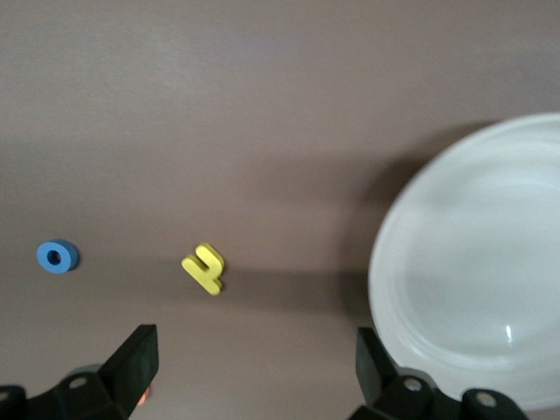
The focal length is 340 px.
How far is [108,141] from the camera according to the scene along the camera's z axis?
22.6 cm

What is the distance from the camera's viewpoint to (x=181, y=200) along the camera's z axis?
0.234m

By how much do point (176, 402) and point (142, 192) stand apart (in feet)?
0.583

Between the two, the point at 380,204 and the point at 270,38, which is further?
the point at 380,204

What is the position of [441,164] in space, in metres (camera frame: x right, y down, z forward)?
(0.092, -0.027, 0.195)

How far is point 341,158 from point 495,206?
0.105 m

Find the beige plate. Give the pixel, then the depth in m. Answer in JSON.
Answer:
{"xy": [472, 262], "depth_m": 0.228}

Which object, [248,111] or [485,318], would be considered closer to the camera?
[248,111]

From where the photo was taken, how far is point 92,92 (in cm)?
21.8

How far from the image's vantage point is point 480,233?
223 millimetres

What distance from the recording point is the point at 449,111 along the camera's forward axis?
8.27 inches

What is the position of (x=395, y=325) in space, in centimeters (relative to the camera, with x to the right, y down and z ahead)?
(7.7, 7.8, 23.2)

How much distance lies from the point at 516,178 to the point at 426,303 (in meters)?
0.100

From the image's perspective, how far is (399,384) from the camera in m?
0.105

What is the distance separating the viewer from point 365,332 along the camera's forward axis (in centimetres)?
13.9

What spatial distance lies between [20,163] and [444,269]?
301mm

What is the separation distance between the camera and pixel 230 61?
0.210 meters

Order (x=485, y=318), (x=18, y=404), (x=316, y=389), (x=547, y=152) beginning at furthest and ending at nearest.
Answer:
(x=316, y=389)
(x=485, y=318)
(x=547, y=152)
(x=18, y=404)
